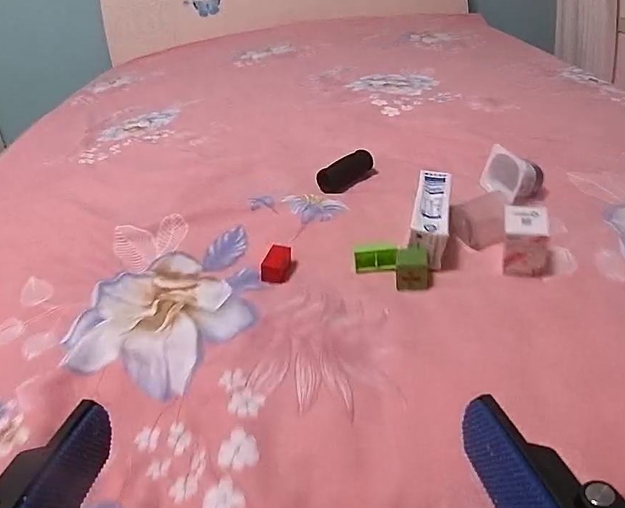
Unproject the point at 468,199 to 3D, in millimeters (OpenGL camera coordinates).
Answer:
(194, 69, -524)

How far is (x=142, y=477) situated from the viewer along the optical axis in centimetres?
27.0

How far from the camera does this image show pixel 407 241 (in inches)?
18.20

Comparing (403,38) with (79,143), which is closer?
(79,143)

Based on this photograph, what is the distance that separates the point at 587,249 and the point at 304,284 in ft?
1.012

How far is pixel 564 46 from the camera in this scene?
1832mm

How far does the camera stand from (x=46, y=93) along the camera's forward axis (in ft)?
6.564

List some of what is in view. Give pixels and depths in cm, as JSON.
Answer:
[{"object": "small pink carton", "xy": [526, 239], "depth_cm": 37.5}, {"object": "crumpled pink wrapper", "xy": [477, 223], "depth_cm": 46.7}, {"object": "red block", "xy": [276, 263], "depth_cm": 42.9}, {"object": "tipped yogurt cup", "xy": [512, 174], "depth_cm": 49.6}, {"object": "black roll", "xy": [343, 172], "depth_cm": 56.1}, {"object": "blue-and-white milk carton", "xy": [432, 216], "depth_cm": 42.6}]

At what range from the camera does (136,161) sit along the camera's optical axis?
2.440ft

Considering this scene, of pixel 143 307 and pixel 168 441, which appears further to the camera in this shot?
pixel 143 307

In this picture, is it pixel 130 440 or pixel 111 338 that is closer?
pixel 130 440

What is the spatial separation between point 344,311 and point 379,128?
452 mm

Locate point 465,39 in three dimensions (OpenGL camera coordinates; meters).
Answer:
(0.565, 0.788, -1.415)

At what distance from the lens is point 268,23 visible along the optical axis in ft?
6.176

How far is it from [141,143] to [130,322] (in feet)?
1.785

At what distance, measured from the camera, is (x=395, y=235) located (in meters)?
0.472

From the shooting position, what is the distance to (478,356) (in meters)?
0.326

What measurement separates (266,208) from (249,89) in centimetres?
63.7
